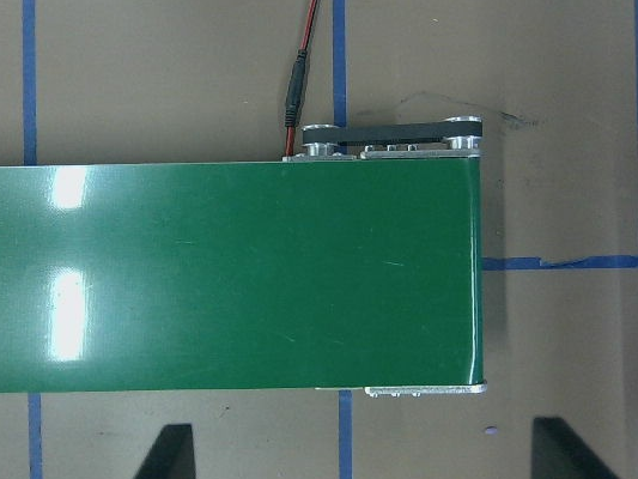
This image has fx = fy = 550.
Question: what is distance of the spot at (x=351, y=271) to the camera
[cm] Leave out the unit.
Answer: 37

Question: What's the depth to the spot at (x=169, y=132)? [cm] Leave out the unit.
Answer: 43

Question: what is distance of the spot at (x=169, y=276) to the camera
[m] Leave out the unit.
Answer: 0.37

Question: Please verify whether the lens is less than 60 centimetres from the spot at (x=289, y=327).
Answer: Yep

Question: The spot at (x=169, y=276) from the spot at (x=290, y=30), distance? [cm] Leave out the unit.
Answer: 21

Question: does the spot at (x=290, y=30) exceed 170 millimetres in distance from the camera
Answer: Yep

